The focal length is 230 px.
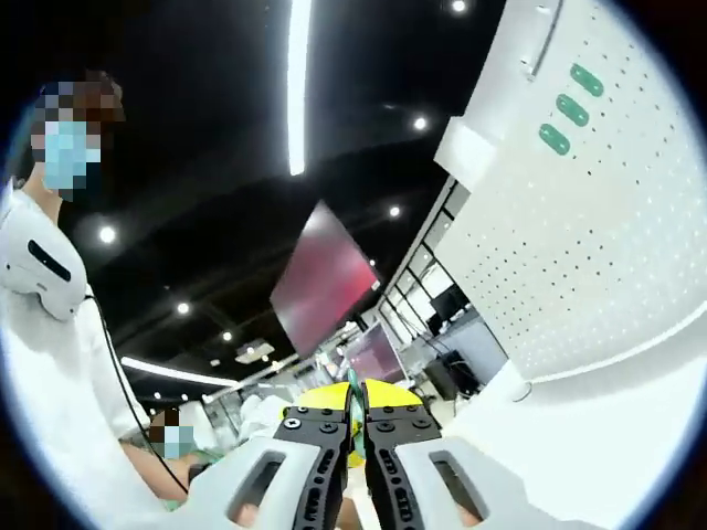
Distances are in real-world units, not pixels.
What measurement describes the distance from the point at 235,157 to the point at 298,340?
174.3 centimetres

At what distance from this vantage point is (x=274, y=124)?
65.59 inches

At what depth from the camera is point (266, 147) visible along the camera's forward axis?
181.4cm

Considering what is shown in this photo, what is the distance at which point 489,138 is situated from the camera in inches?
80.42

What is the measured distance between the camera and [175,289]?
2.370 metres

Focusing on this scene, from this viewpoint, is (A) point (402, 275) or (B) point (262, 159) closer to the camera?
(B) point (262, 159)

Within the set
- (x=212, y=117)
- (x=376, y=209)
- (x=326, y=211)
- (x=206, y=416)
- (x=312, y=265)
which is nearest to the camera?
(x=326, y=211)

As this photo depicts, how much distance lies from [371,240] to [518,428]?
12.992 feet

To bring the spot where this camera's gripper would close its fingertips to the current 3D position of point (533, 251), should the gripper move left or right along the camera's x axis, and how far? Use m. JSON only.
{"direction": "right", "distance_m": 0.251}

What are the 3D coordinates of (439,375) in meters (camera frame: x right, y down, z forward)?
(0.965, 1.217, 2.443)

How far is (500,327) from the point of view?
1.295ft

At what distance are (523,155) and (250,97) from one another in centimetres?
200.8

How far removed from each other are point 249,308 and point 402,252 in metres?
3.415

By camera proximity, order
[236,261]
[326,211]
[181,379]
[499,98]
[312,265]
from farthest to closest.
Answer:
[181,379] > [236,261] > [499,98] > [312,265] > [326,211]

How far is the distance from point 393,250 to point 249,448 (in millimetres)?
4917

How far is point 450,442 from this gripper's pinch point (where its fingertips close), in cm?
7.8

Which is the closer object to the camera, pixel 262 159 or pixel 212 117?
pixel 212 117

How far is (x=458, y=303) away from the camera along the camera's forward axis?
281.2 cm

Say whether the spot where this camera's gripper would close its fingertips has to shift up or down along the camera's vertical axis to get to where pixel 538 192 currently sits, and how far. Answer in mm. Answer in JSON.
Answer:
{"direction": "up", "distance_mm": 163}

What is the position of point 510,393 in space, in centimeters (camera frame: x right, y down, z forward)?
(34.1, 26.9, 38.4)

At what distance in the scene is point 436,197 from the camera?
4.005m

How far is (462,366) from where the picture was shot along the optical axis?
2222mm

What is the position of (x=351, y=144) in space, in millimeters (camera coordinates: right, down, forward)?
(-58, -1418, 2295)

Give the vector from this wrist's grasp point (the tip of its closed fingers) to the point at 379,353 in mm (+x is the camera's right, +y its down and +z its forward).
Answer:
(68, 233, 665)

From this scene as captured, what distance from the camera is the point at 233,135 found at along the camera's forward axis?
5.030 ft

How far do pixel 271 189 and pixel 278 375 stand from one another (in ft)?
16.841
